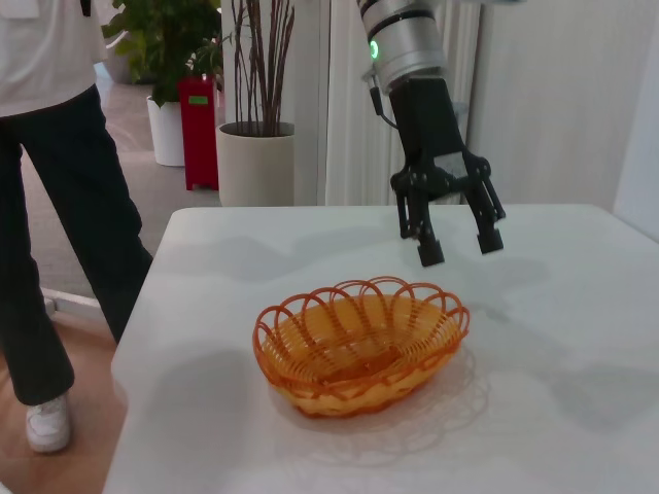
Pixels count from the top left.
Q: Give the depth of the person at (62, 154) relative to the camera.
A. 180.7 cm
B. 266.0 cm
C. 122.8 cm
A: C.
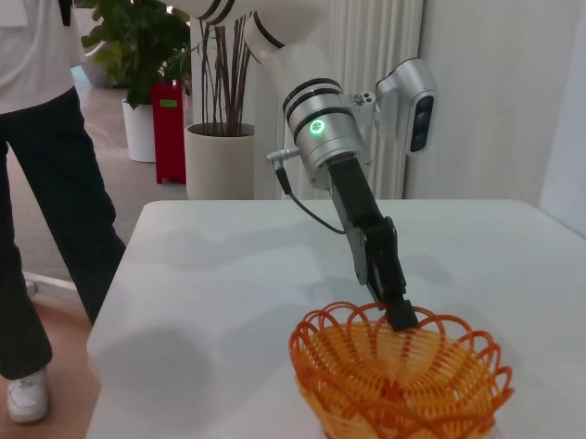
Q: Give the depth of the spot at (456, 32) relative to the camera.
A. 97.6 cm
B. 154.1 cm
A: B.
